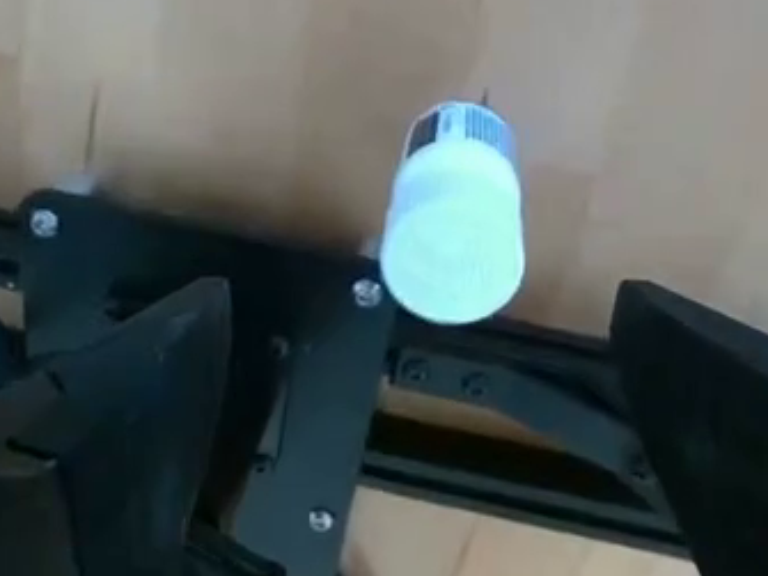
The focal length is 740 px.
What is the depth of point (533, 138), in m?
0.230
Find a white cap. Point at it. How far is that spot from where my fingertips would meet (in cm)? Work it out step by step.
Where the fingertips would meet: at (421, 324), depth ≈ 11.0 cm
White cap: at (455, 230), depth ≈ 17.5 cm
Forward = object depth − fingertip depth = 17.5 − 11.0 = 6.5 cm
Right of the fingertips ≈ 1.4 cm
Down from the fingertips ≈ -1.1 cm
Distance = √(forward² + right² + down²) = √(6.5² + 1.4² + (-1.1)²) = 6.7 cm
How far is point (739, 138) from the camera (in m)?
0.221
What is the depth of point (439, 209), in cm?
17.4
